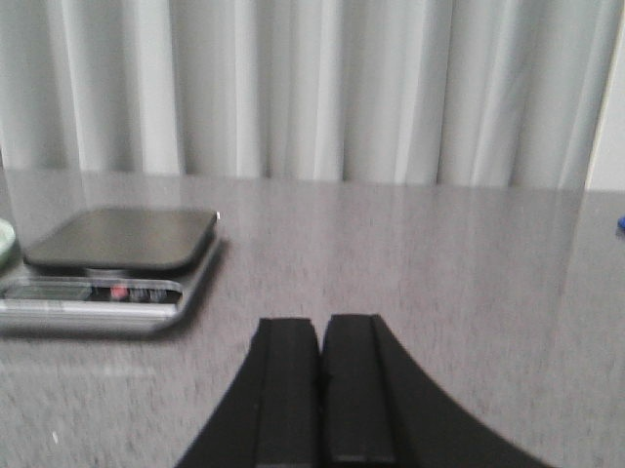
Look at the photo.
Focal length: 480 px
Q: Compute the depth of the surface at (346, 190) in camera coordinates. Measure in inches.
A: 29.5 in
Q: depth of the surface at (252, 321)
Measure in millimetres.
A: 375 mm
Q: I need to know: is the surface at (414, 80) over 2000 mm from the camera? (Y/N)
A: N
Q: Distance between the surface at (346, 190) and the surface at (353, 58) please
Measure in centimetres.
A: 20.5 cm
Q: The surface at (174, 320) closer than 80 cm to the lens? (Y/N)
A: Y
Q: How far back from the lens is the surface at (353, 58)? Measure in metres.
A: 0.751 m
